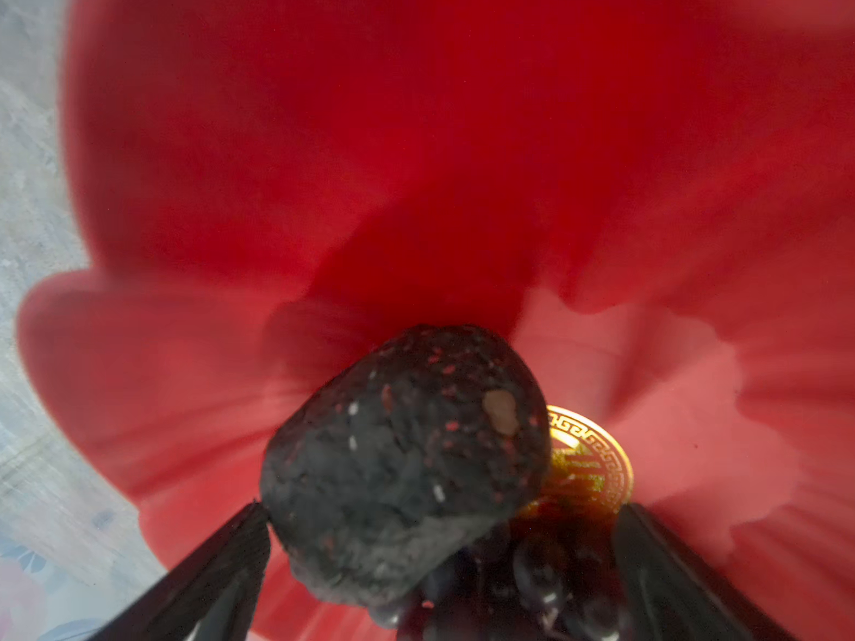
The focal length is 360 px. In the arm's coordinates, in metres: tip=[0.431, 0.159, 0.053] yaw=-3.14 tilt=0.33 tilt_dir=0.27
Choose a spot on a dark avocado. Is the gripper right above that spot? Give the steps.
Dark avocado: at (406, 469)
Going straight down, the gripper lands at: (472, 421)
Error right in the picture ≈ -0.003 m
Error up in the picture ≈ 0.032 m, after correcting for the viewing angle (in raw pixels, the point is below the landing spot)
Picture right, in the arm's axes = (cos(yaw), sin(yaw)) = (cos(-3.14), sin(-3.14)) = (-1.000, -0.002)
Picture up, in the arm's axes = (-sin(yaw), cos(yaw)) = (0.002, -1.000)
Move = error right · picture right + error up · picture up = -0.003 · (-1.000, -0.002) + 0.032 · (0.002, -1.000) = (0.003, -0.032) m
Goal = tip + move = (0.431, 0.159) + (0.003, -0.032) = (0.434, 0.127) m
Length of the move = √(0.003² + (-0.032)²) = 0.032 m
Lined up (within 0.02 m)? 0.032 ≥ 0.02, so no
